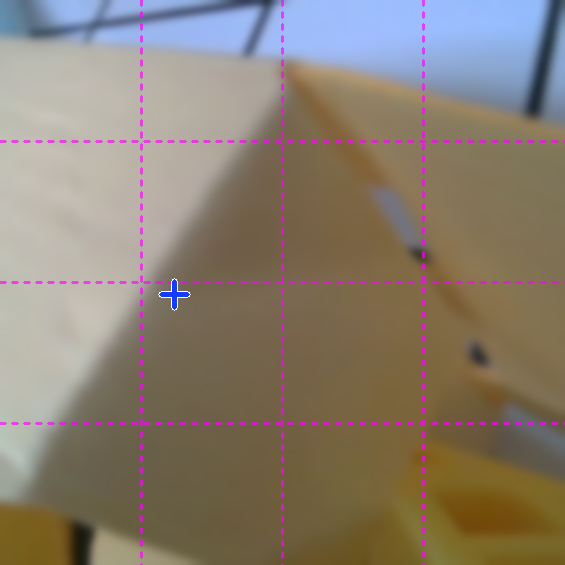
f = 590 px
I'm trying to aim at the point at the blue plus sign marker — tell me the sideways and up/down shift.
left by 0.4cm; up by 4.5cm
